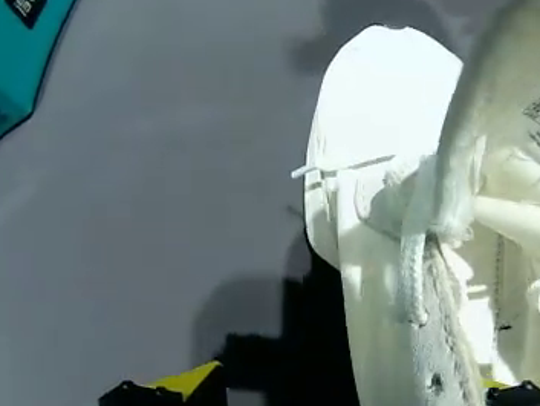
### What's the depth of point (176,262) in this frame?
17.4 centimetres

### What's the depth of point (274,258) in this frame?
16.6 centimetres

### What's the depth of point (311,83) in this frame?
19.5 centimetres

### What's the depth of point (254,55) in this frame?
20.8 centimetres

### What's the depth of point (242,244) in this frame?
17.1 centimetres

